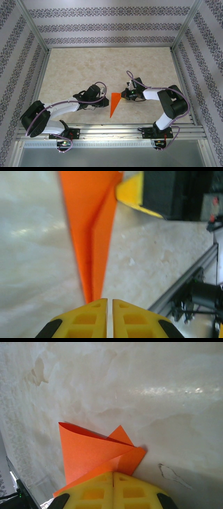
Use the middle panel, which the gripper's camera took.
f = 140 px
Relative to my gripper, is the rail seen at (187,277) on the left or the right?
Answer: Right.
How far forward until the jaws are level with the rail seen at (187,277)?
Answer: ~233 millimetres.
